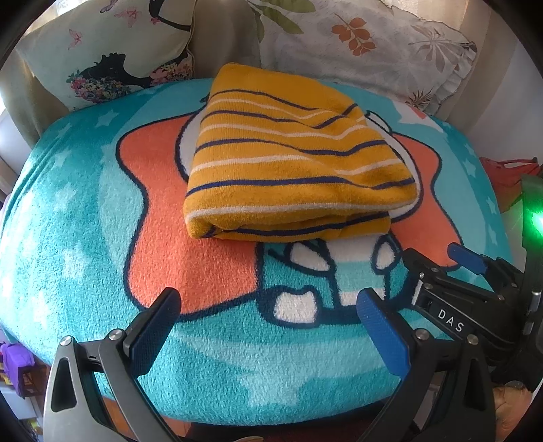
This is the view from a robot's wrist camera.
[request] depth check: the point at (442, 153) vs the point at (361, 116), which is farther
[reply] The point at (442, 153)
[request] Who's closer to the camera, the point at (216, 204) or the point at (444, 232)?
[reply] The point at (216, 204)
[request] How long would a straight line from the point at (442, 153) to the point at (107, 326) be?
[reply] 576 millimetres
[request] How far back from the lens is the point at (326, 162)?
[reply] 171 millimetres
